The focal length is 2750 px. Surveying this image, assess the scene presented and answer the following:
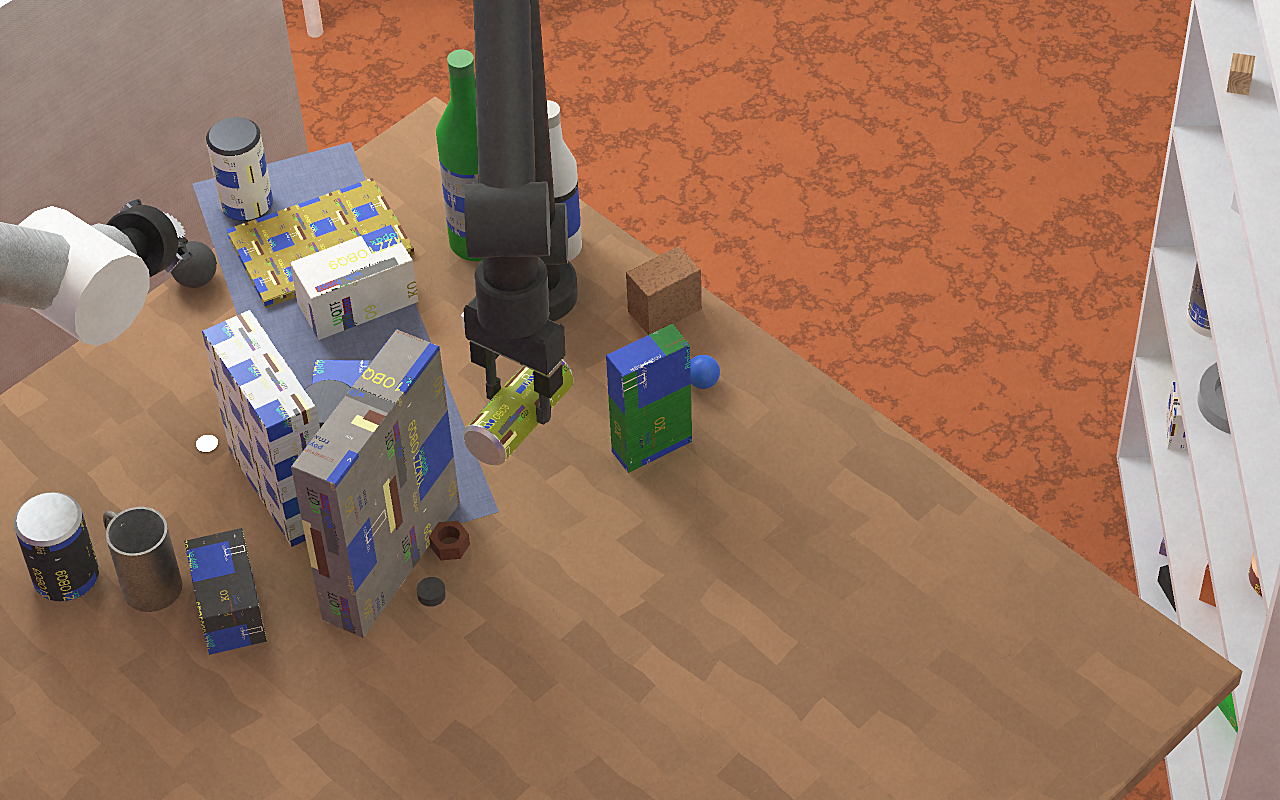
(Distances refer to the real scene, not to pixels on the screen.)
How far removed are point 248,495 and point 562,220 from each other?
48.1 centimetres

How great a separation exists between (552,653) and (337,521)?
297 mm

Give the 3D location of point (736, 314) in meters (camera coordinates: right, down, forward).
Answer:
(0.115, -0.102, 3.280)

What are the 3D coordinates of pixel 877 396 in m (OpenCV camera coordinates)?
(0.368, -0.005, 4.254)

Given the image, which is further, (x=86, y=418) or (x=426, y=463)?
(x=86, y=418)

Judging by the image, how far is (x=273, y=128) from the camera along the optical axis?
386.5 centimetres

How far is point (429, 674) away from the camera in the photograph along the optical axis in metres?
2.961

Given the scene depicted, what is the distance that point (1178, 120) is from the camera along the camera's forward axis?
3600mm

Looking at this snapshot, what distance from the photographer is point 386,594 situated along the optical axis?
300.8 cm

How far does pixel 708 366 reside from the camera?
3.180 metres

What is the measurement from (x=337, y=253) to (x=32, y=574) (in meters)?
0.538

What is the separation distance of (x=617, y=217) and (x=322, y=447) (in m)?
1.758

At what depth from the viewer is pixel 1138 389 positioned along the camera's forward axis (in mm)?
4021

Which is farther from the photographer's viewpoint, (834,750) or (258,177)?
(258,177)

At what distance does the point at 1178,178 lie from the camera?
368.3 centimetres

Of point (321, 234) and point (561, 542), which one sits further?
point (321, 234)

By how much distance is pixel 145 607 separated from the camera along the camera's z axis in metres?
3.019
